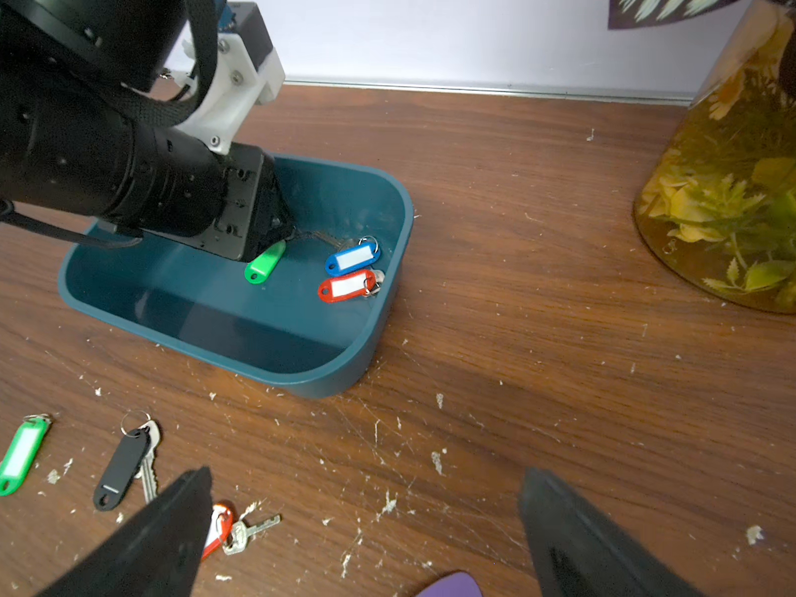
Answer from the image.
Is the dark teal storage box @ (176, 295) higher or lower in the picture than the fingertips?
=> In the picture, the dark teal storage box @ (176, 295) appears higher than the fingertips.
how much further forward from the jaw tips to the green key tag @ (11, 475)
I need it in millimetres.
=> Estimated 101 millimetres.
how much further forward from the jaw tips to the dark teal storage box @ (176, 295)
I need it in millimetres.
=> Estimated 219 millimetres.
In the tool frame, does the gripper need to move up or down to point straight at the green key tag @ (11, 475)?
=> To aim directly at the green key tag @ (11, 475), the end effector must shift, in its own frame, down.
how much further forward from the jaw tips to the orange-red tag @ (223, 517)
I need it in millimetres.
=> Estimated 67 millimetres.
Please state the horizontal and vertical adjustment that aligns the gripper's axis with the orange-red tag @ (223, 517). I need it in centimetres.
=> To line the gripper up with the orange-red tag @ (223, 517) in its own frame, it should move 8.1 centimetres to the left and 11.9 centimetres down.
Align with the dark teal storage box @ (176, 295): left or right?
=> My answer: left.
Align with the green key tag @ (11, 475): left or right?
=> Left, that's it.
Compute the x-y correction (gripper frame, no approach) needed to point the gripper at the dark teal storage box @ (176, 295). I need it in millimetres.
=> It's 166 millimetres to the left and 49 millimetres down.
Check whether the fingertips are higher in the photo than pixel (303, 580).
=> Yes.
